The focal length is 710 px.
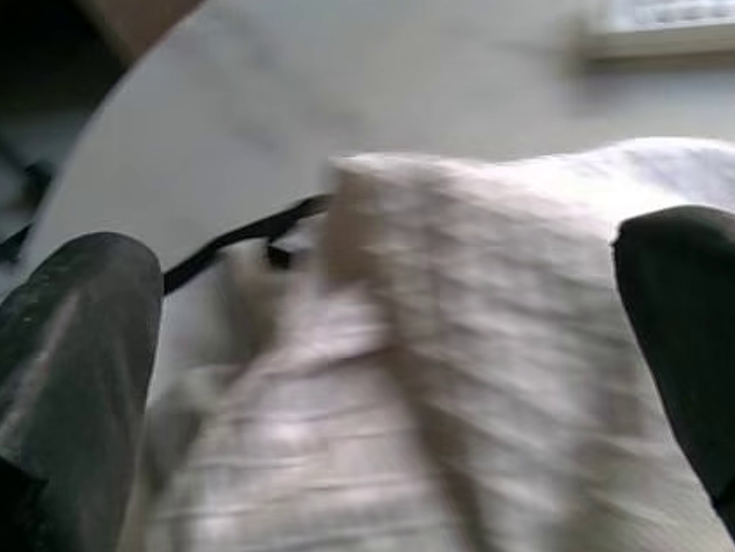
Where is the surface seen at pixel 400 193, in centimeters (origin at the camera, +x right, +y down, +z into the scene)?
(0.9, -2.3, 20.1)

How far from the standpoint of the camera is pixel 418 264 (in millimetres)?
194

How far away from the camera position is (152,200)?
0.358m

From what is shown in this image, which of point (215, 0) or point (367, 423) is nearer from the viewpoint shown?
point (367, 423)

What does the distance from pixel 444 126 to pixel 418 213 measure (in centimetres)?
12.6

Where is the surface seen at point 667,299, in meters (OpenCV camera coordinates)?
(0.038, 0.003, 0.091)

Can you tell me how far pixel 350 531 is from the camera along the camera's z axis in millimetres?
164

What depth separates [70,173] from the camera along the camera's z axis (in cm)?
39.9

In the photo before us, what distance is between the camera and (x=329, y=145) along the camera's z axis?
1.090ft

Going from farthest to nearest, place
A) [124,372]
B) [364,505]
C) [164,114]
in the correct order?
[164,114]
[364,505]
[124,372]

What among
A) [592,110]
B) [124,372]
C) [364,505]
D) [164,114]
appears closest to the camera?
[124,372]

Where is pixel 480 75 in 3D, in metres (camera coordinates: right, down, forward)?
(0.050, -0.089, 0.322)

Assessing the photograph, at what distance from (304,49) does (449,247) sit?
223mm

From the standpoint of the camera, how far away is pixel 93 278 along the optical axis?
7.6cm

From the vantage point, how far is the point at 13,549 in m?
0.058

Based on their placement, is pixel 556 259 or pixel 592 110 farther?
pixel 592 110

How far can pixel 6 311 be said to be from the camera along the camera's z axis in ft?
0.228

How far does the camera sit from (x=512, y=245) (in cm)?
18.7

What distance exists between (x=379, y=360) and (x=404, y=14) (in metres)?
0.231

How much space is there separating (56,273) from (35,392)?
0.76 inches

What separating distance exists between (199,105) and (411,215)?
0.227 metres

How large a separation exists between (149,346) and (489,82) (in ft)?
0.855

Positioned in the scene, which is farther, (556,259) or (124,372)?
(556,259)
